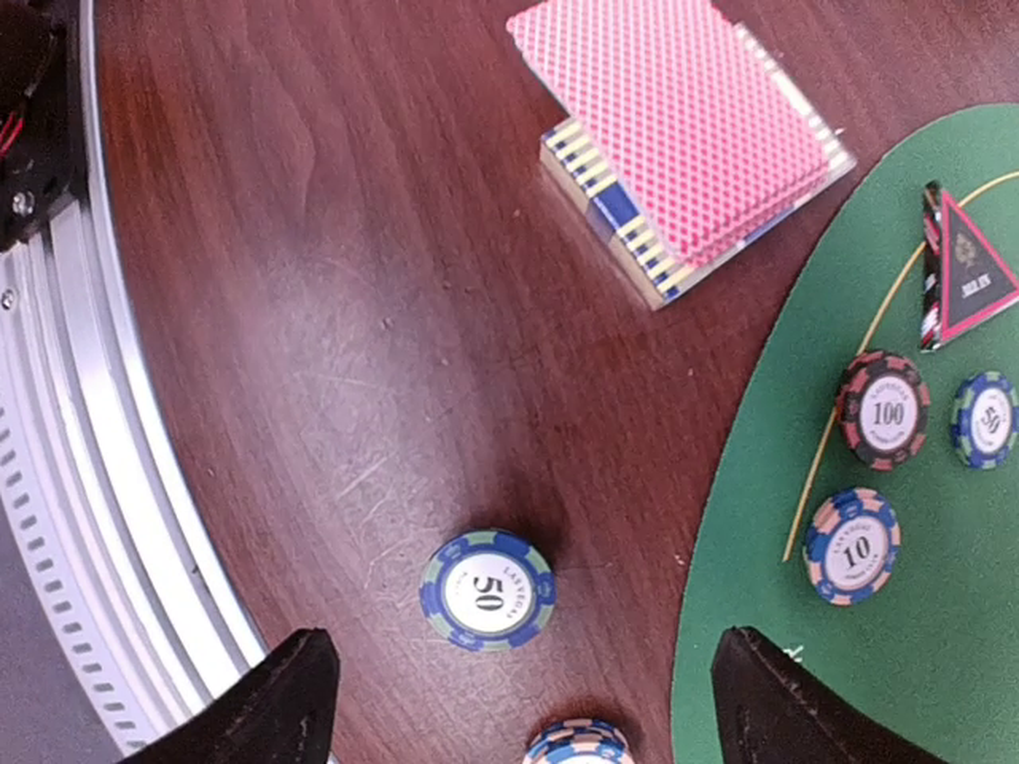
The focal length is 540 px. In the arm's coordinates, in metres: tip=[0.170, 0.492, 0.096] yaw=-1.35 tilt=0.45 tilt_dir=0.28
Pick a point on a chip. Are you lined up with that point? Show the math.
Chip: at (984, 409)
Spot straight below the gripper: (531, 572)
Error right in the image ≈ 0.184 m
Error up in the image ≈ 0.042 m
Image right, in the arm's axes = (cos(yaw), sin(yaw)) = (cos(-1.35), sin(-1.35)) = (0.219, -0.976)
Image up, in the arm's axes = (-sin(yaw), cos(yaw)) = (0.976, 0.219)
Move = error right * image right + error up * image up = 0.184 * (0.219, -0.976) + 0.042 * (0.976, 0.219) = (0.081, -0.170) m
Goal = tip + move = (0.170, 0.492) + (0.081, -0.170) = (0.251, 0.322) m
Distance to move = sqrt(0.081^2 + (-0.170)^2) = 0.188 m
Lined up (within 0.02 m)? 0.188 >= 0.02, so no
